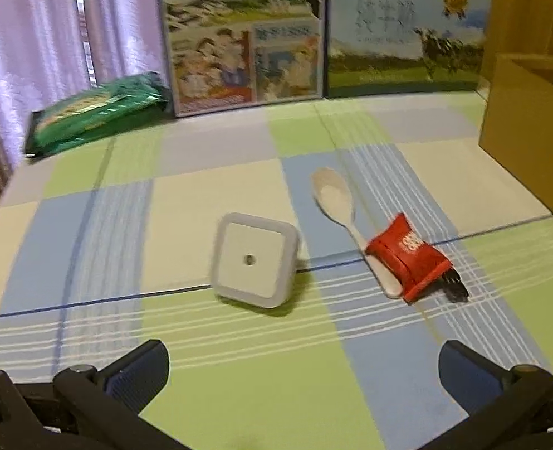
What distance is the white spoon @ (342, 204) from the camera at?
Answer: 399 mm
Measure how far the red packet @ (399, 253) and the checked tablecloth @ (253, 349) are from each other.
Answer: 136 mm
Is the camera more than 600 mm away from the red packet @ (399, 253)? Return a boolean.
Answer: false
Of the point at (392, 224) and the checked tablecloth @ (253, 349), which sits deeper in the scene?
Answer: the point at (392, 224)
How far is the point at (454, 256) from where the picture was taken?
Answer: 347 mm
